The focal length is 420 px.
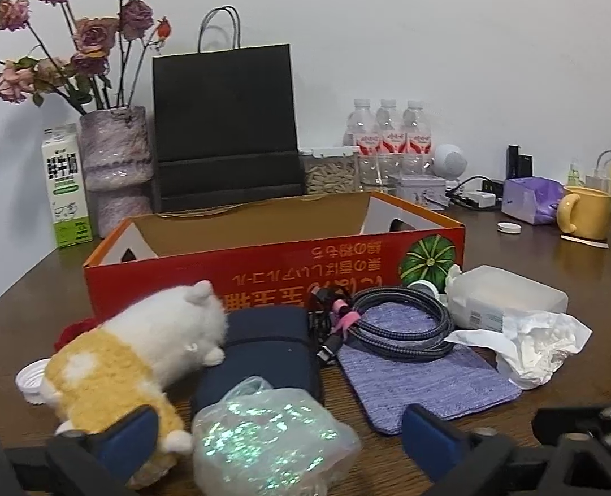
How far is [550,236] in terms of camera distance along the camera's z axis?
619 millimetres

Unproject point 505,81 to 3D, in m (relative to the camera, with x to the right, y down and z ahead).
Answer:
(0.504, -0.437, 0.929)

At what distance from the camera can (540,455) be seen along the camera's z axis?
0.080 m

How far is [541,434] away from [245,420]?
13.1 centimetres

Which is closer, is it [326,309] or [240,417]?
[240,417]

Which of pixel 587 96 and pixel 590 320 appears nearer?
pixel 590 320

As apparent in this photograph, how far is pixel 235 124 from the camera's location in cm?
73.6

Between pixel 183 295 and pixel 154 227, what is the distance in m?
0.322

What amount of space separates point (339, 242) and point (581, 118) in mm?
1092

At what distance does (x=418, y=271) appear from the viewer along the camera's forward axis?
36.4 centimetres

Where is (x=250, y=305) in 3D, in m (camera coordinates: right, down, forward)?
(-0.044, 0.047, 0.338)

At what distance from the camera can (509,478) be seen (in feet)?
0.255

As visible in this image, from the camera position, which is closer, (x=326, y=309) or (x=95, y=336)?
(x=95, y=336)

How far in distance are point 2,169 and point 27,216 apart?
0.419 feet

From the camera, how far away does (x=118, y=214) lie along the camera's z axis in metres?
0.727

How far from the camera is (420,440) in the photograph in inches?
4.74

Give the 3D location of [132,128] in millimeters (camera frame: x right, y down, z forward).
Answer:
(-306, -224, 697)

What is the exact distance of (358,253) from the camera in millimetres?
346

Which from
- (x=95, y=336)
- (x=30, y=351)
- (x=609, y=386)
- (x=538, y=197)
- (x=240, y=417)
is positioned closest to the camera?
(x=240, y=417)

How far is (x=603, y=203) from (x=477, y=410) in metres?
0.583

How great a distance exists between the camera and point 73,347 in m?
0.196

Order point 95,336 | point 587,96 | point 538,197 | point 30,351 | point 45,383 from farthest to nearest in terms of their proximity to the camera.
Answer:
point 587,96
point 538,197
point 30,351
point 95,336
point 45,383

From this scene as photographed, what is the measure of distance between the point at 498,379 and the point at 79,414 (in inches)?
9.54
